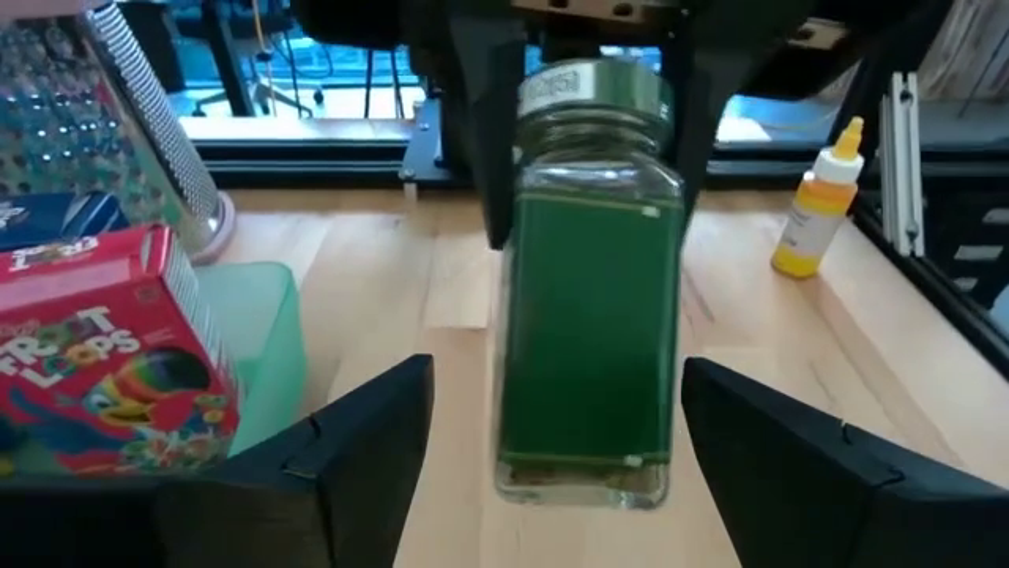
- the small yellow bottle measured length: 119 millimeters
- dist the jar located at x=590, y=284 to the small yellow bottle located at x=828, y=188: 315 millimeters
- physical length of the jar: 106 millimeters
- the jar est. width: 41 millimeters
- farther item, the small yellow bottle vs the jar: the small yellow bottle
